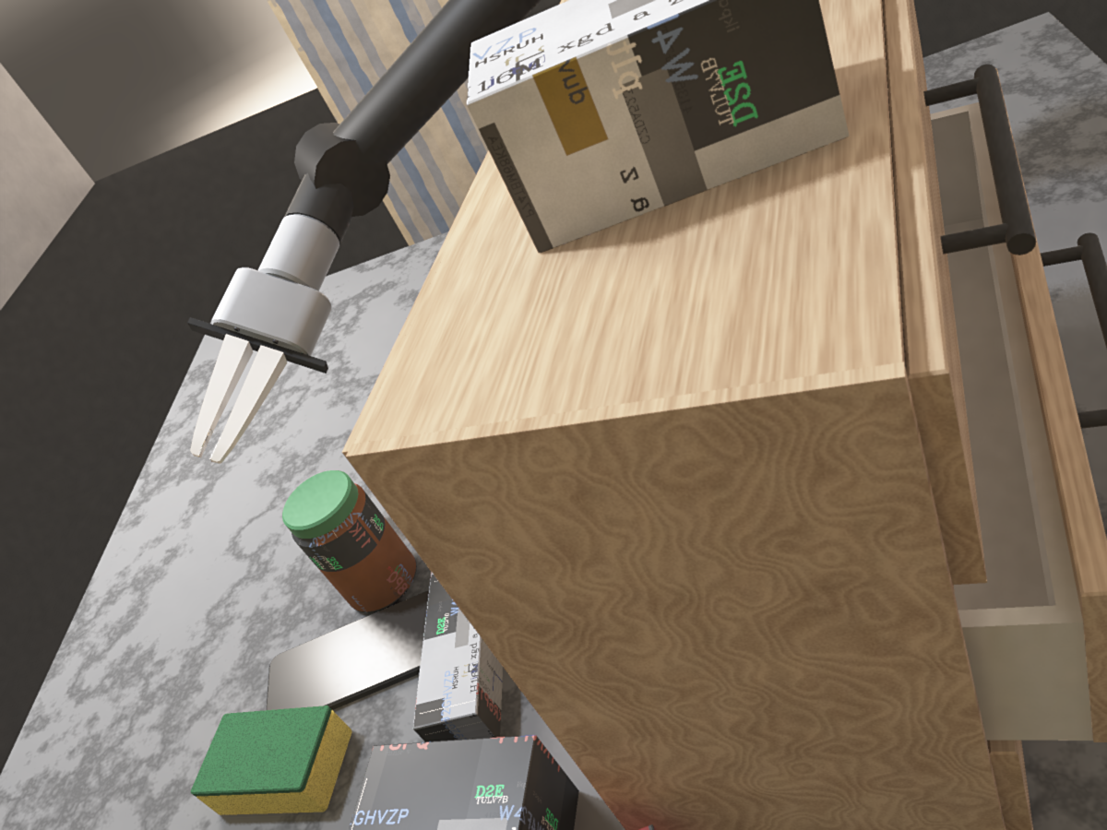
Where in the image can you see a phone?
[351,659]

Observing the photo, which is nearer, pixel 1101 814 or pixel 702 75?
pixel 702 75

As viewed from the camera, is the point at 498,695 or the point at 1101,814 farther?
the point at 498,695

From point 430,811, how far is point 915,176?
1.441ft

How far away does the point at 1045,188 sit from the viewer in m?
0.884

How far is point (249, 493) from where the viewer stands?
3.373 ft

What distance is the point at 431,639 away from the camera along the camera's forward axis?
0.722 metres

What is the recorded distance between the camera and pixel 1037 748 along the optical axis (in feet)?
1.779

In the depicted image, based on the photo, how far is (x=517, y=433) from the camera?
336 mm

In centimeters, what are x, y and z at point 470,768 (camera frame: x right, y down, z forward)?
(-5.0, 21.3, 58.7)

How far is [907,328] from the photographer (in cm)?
31.1

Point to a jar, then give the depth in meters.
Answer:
(350, 540), 0.769 meters

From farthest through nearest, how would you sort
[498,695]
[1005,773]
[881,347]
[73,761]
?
[73,761]
[498,695]
[1005,773]
[881,347]

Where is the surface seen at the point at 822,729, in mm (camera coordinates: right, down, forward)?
(119, 140, 433)

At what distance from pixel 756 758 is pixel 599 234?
25.8 cm

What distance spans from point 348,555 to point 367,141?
360mm

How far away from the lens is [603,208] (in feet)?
1.332

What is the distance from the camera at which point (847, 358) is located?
0.982 feet

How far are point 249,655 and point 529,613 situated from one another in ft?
1.694
